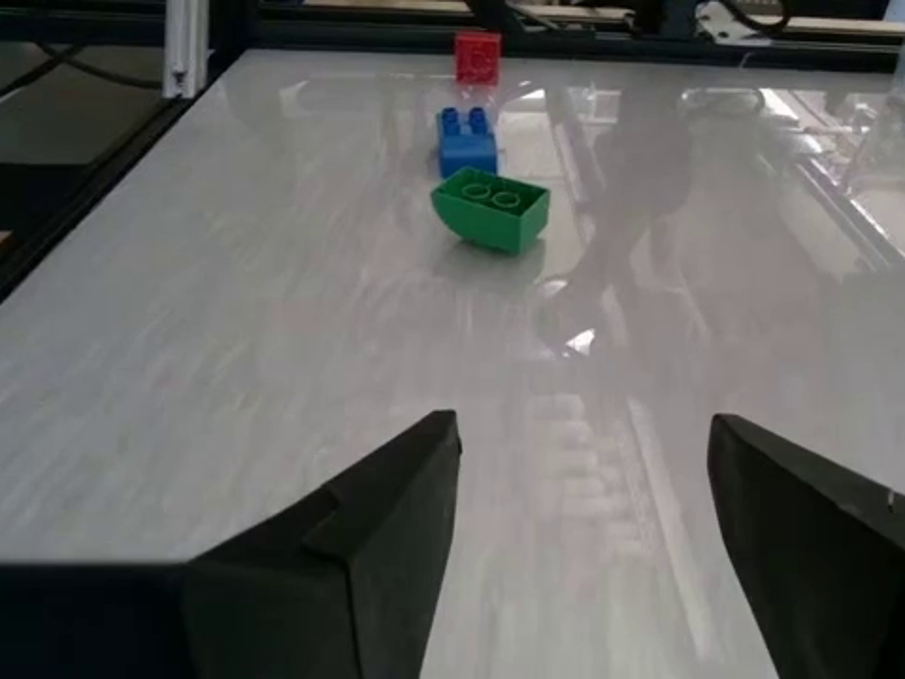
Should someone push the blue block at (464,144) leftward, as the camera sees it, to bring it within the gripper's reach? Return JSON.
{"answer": "no"}
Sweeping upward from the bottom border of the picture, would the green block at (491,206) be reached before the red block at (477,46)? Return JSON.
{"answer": "yes"}
